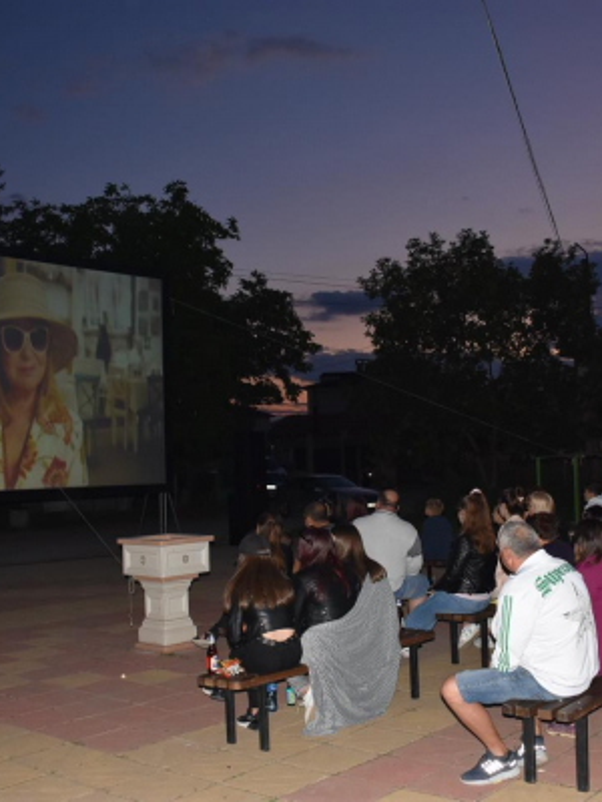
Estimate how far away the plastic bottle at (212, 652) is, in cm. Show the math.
Edge pixels: (212, 631), (213, 673)
Physical span ≈ 27.0 cm
Span in pixels = √((213 - 212)² + (673 - 631)²) = 42 px
Focal length ≈ 970 px
Distance = focal length × physical span / span in pixels = 970 × 27.0 / 42 = 623.6 cm
